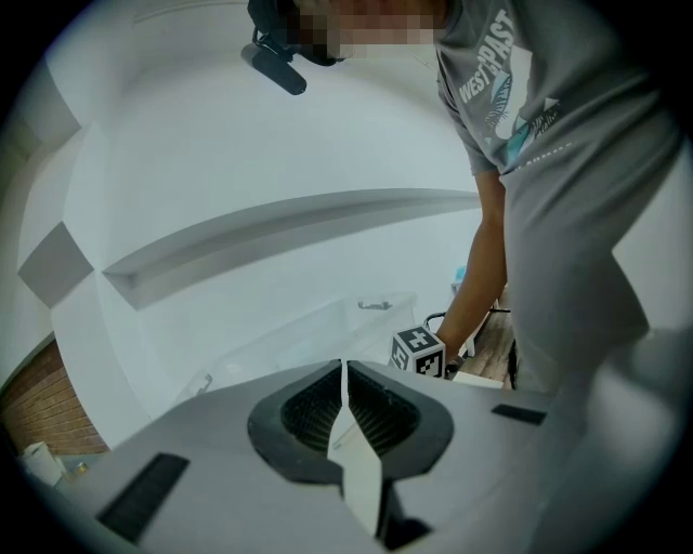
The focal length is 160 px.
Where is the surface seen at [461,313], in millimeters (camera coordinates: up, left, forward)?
(-61, -196, 242)

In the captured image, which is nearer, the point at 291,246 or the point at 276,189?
the point at 276,189

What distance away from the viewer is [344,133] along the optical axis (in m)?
0.71

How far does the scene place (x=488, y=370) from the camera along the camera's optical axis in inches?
38.76

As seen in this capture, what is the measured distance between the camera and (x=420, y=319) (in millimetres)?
994

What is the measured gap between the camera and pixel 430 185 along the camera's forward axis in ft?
3.30

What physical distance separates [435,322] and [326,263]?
878 mm

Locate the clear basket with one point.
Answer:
[315, 335]

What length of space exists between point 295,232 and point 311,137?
0.46 metres

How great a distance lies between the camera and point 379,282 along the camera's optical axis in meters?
0.88

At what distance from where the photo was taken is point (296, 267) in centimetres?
69.2

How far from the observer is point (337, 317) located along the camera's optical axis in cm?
76.1

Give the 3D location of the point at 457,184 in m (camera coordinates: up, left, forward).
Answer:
(0.887, -1.052, 1.258)

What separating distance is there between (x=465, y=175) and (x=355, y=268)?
177.7 centimetres

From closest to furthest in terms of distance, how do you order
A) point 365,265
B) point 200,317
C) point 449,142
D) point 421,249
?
point 200,317, point 365,265, point 421,249, point 449,142

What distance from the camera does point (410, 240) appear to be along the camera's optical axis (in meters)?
1.03

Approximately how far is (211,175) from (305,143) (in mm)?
418

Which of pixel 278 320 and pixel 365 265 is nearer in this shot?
pixel 278 320
